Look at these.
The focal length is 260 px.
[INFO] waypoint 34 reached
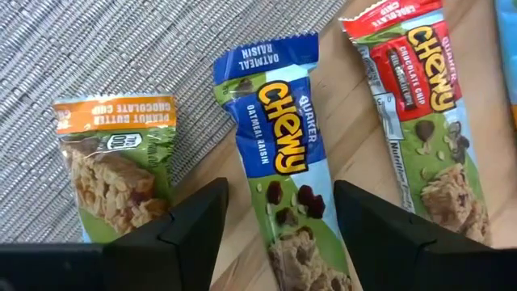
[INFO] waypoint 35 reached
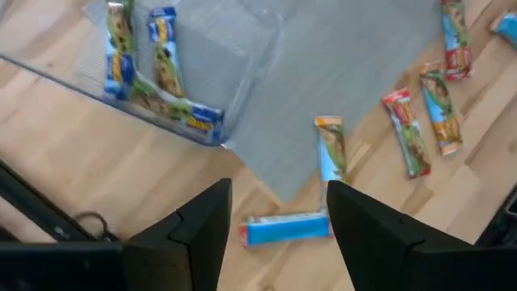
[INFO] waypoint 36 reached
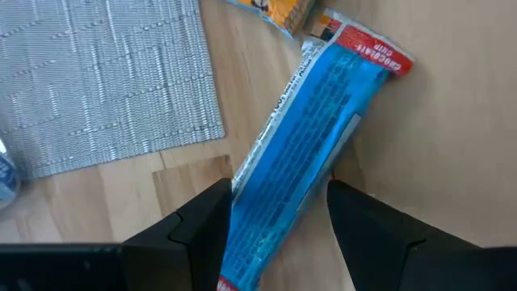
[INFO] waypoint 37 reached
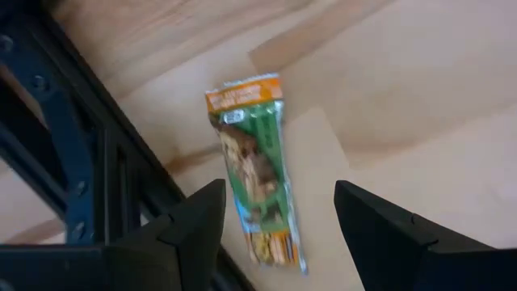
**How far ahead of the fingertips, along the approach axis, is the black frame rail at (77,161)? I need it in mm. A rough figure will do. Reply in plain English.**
Roughly 18 mm.

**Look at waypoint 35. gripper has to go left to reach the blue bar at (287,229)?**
nope

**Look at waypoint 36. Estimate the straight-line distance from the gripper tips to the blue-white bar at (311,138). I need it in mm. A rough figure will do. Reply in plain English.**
About 25 mm.

